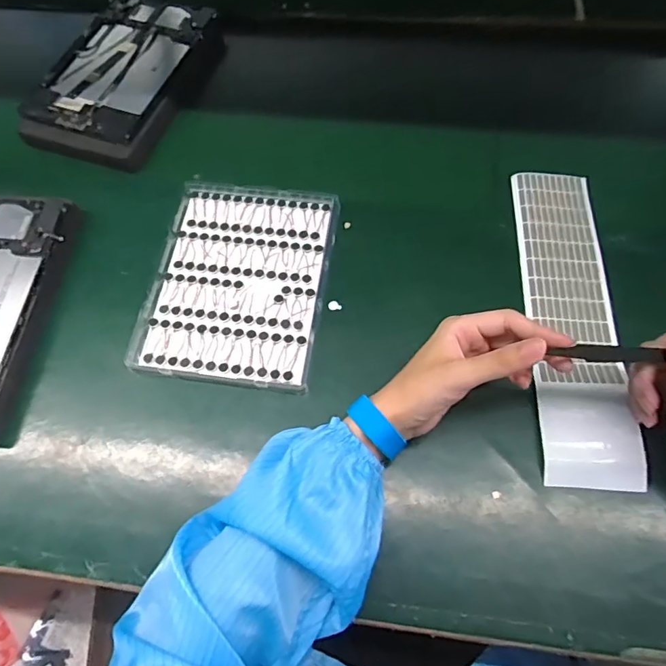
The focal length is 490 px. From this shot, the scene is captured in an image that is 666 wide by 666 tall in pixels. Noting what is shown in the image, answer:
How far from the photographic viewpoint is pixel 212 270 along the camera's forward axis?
48.3 cm

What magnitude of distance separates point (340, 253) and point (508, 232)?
0.18 m

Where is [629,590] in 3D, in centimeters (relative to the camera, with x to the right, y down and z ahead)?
(22.4, 19.4, 36.5)

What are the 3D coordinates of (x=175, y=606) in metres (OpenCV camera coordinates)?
(-0.101, 0.176, 0.313)

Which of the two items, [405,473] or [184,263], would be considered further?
[184,263]

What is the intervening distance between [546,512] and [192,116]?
23.16 inches

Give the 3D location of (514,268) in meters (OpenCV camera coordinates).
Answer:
(0.181, -0.065, 0.483)

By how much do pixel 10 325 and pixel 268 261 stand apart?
0.792 feet

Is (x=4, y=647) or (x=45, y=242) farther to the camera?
(x=4, y=647)

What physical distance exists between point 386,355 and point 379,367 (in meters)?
0.01

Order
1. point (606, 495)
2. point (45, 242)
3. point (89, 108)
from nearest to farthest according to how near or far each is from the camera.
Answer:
point (606, 495) < point (45, 242) < point (89, 108)

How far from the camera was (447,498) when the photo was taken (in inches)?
15.69

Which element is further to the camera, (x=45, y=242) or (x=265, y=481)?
(x=45, y=242)

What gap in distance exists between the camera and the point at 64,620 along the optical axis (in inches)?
31.76

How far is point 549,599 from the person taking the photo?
0.36 metres

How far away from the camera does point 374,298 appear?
1.542 feet

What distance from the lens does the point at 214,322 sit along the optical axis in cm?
46.0

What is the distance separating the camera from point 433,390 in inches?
13.64

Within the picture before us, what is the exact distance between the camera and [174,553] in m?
0.34

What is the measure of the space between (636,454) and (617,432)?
2.1 cm

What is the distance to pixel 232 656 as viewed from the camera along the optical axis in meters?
0.31

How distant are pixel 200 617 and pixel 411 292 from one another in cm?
31.7

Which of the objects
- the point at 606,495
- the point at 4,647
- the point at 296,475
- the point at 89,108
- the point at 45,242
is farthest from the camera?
the point at 4,647
